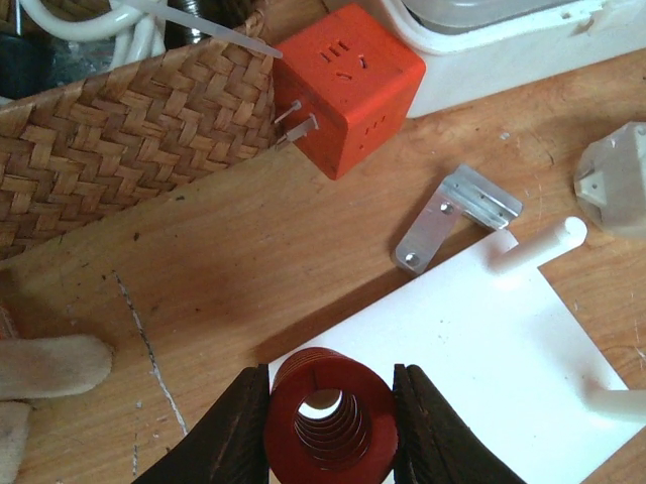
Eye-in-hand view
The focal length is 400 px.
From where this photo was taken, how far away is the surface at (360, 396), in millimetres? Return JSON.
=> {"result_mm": 95}
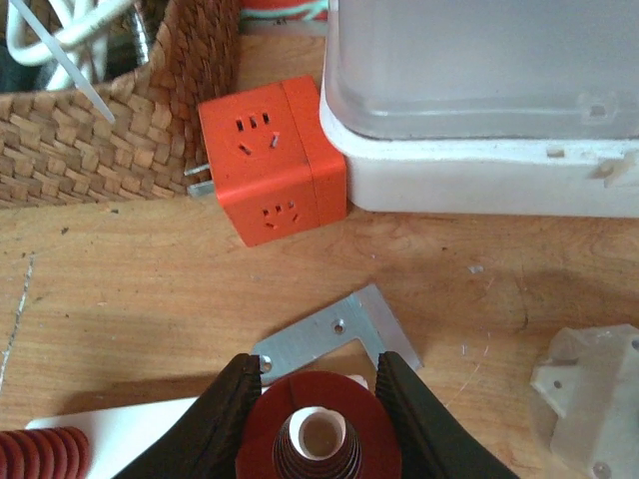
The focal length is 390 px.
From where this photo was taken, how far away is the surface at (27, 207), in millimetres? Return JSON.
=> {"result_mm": 228}
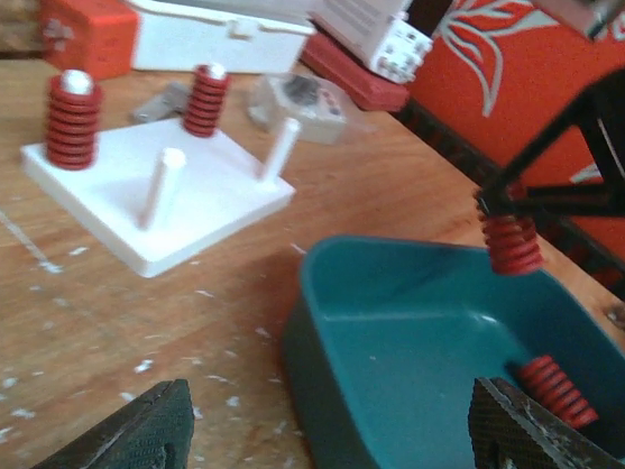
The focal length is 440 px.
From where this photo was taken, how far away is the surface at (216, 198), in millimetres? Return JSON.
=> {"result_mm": 326}
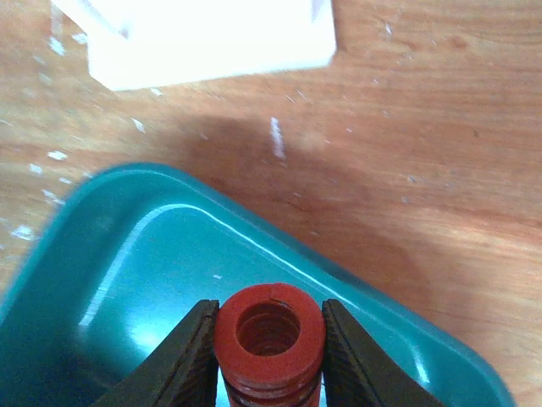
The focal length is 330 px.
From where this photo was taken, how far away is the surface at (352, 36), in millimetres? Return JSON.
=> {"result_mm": 220}
